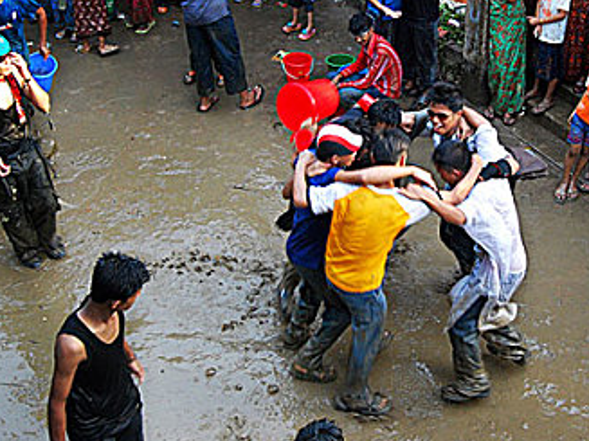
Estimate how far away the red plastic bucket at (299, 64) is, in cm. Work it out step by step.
Endpoints: (281, 63), (313, 63)
Real size ≈ 24.0 cm
Size in the image = 313 − 281 = 32 px
Focal length ≈ 890 px
Depth = focal length × real size ÷ size in the image = 890 × 24.0 ÷ 32 = 667.5 cm
